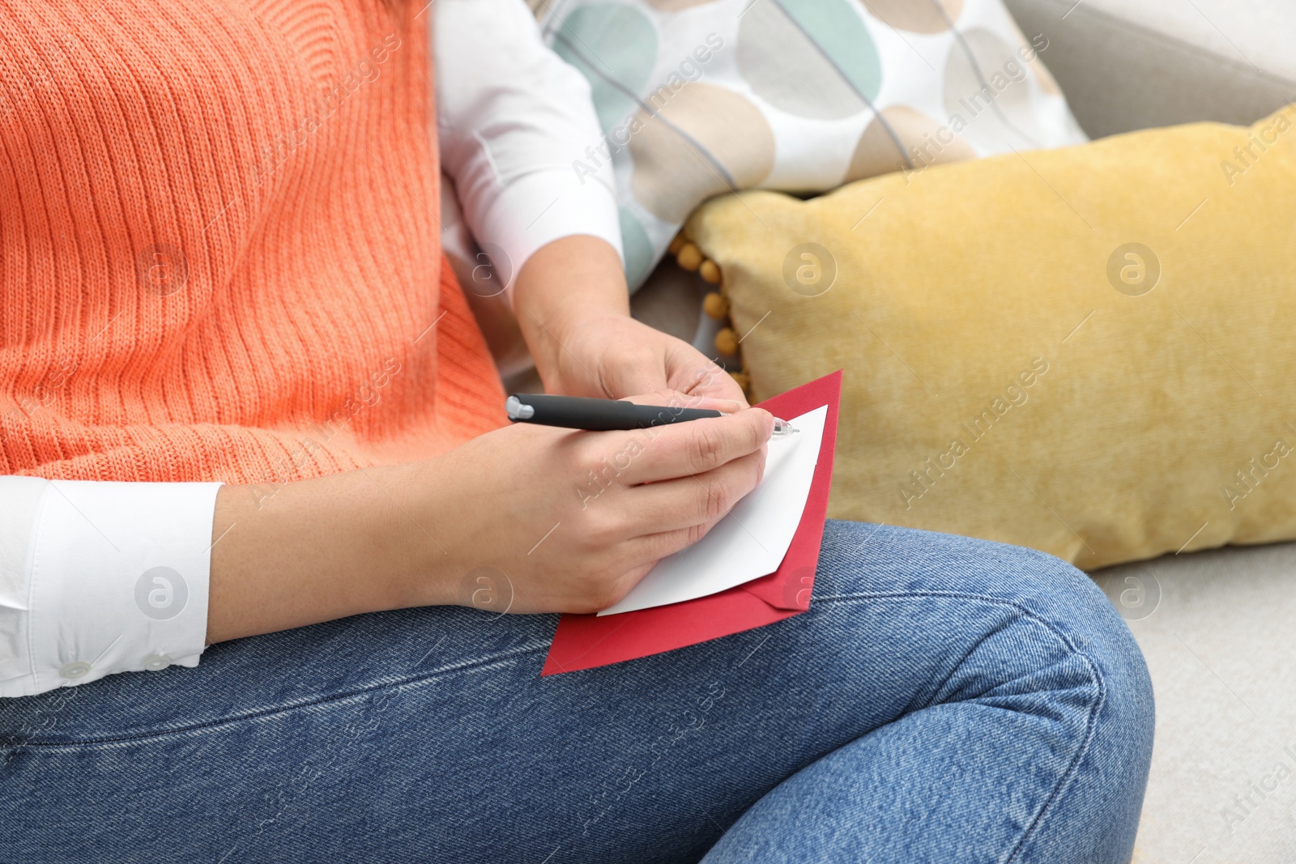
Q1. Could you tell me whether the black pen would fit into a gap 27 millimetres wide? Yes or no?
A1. Yes.

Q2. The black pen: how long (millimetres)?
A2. 134 millimetres.

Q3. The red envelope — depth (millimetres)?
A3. 608 millimetres.

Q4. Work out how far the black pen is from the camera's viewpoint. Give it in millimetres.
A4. 607 millimetres.

